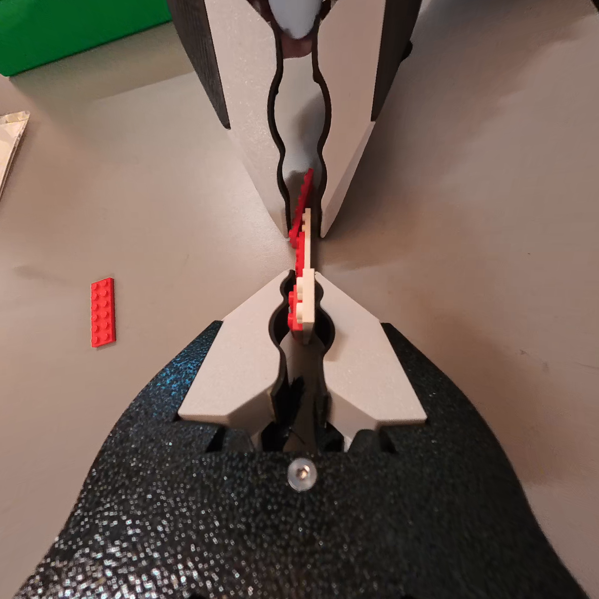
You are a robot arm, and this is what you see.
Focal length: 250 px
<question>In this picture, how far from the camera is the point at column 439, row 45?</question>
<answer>It's roughly 7.2 inches from the lens.</answer>
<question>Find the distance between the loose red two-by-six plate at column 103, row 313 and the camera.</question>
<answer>6.9 inches.</answer>
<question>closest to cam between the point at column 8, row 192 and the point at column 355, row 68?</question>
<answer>Pretty sure it's the point at column 355, row 68.</answer>
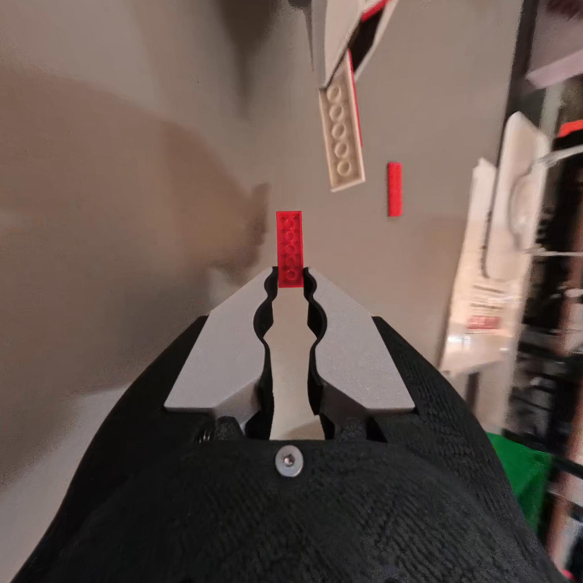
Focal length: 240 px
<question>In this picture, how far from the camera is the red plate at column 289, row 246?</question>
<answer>It's roughly 5.9 inches from the lens.</answer>
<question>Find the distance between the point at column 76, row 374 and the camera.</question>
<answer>5.2 inches.</answer>
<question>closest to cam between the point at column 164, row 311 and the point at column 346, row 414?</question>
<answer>Pretty sure it's the point at column 346, row 414.</answer>
